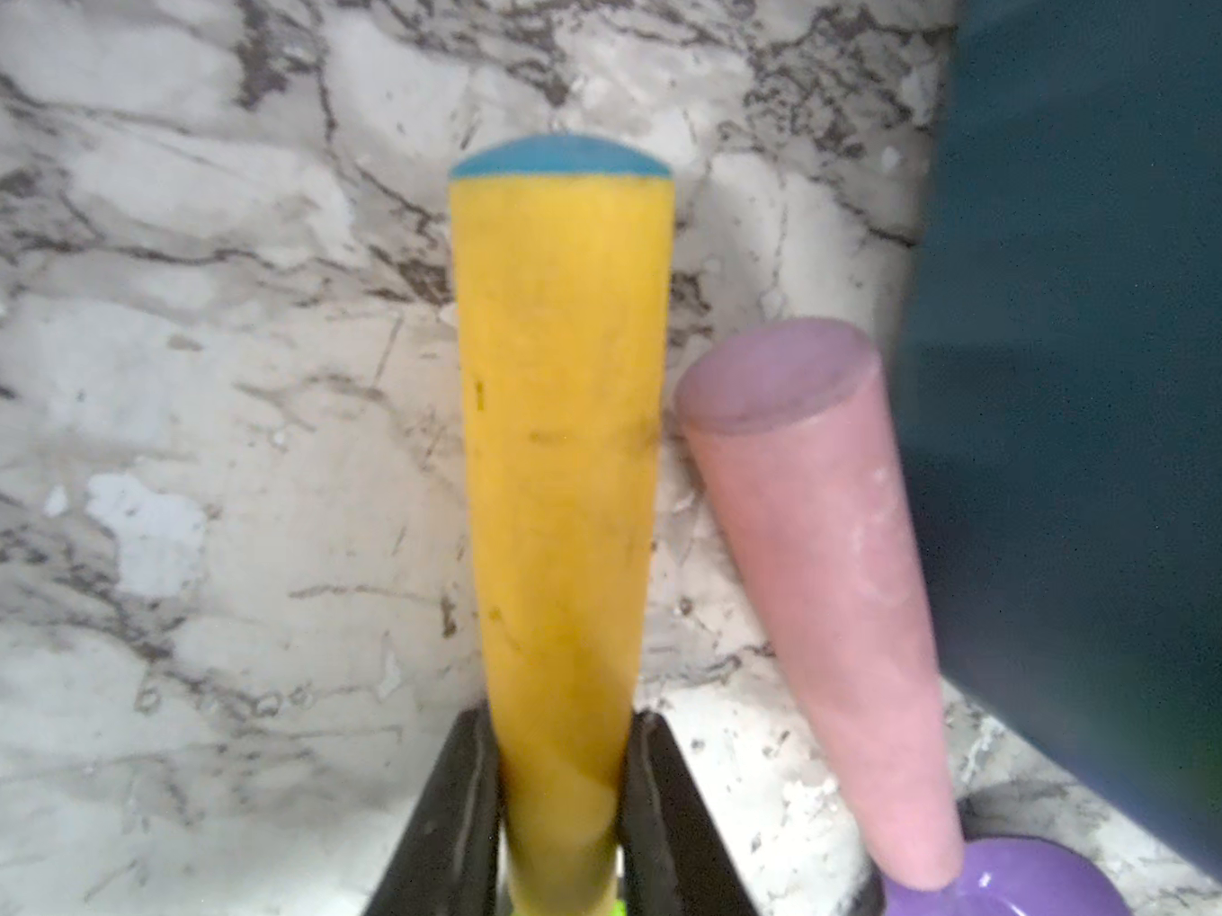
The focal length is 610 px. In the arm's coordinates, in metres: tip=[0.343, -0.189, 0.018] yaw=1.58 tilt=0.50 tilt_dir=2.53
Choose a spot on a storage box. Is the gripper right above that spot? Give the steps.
Storage box: pixel (1179, 223)
Going straight down, the gripper lands at: (552, 740)
Gap right in the picture: about 0.058 m
Gap up in the picture: about 0.070 m
Picture right, in the arm's axes = (cos(yaw), sin(yaw)) = (cos(1.58), sin(1.58)) = (-0.009, 1.000)
Picture up, in the arm's axes = (-sin(yaw), cos(yaw)) = (-1.000, -0.009)
Move = gap right * picture right + gap up * picture up = 0.058 * (-0.009, 1.000) + 0.070 * (-1.000, -0.009) = (-0.071, 0.057) m
Goal = tip + move = (0.343, -0.189) + (-0.071, 0.057) = (0.272, -0.132) m
Distance to move = sqrt((-0.071)^2 + 0.057^2) = 0.091 m
Lined up (within 0.02 m)? 0.091 >= 0.02, so no
